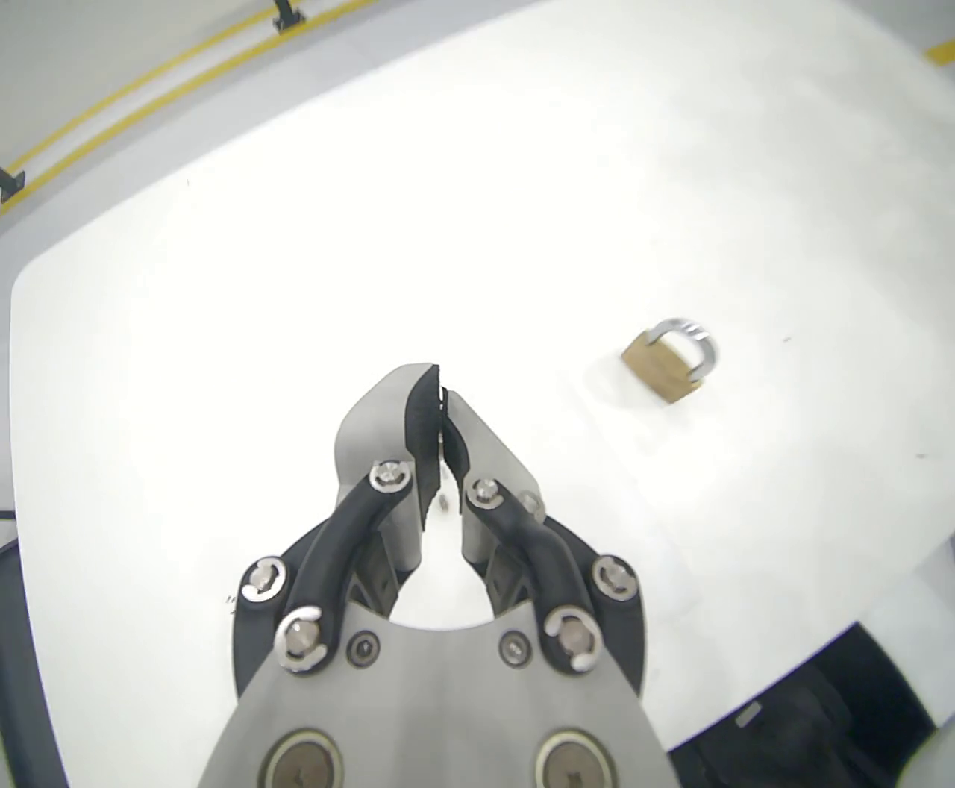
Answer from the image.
| depth of the brass padlock at pixel [654, 362] | 212 mm |
| the brass padlock at pixel [654, 362] breadth | 40 mm |
